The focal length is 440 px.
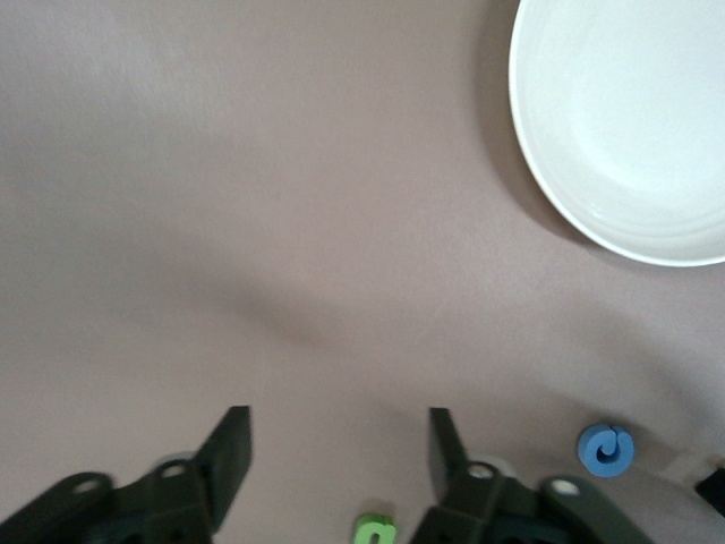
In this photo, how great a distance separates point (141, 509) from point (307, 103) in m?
0.198

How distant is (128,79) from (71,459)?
8.50 inches

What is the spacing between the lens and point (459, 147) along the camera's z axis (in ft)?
0.795

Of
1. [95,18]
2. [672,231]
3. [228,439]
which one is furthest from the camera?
[672,231]

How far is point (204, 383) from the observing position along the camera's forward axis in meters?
0.253

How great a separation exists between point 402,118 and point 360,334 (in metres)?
0.123

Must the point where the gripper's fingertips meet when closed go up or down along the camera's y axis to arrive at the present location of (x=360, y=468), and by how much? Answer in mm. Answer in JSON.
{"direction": "down", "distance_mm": 55}

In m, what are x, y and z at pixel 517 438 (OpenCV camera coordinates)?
(0.094, 0.100, 0.271)

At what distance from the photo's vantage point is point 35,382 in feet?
0.806

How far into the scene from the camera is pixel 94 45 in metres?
0.222

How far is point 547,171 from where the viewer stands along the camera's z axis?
0.228 metres

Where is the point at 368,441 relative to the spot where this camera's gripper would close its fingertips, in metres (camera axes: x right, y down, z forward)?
(0.012, 0.037, 0.100)

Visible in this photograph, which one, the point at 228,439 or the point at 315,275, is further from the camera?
the point at 315,275

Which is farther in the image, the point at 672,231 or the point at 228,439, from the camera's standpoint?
the point at 672,231

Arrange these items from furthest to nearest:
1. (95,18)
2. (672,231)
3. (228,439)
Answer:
(672,231)
(95,18)
(228,439)

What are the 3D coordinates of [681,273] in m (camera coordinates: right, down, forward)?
(0.190, -0.002, 0.262)

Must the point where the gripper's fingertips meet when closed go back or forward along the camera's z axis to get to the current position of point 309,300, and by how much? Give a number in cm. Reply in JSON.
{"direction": "forward", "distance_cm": 8.5}

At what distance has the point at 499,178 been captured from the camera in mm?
246

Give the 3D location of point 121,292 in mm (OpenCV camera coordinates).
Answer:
(-135, 9, 242)

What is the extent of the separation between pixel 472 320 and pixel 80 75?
9.78 inches

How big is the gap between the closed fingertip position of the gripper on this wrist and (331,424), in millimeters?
101

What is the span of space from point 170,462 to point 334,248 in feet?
0.494

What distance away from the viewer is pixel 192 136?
232 mm

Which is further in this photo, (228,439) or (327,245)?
(327,245)

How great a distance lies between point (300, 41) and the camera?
228 mm

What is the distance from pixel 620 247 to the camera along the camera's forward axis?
0.750 ft

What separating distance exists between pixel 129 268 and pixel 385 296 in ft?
0.468
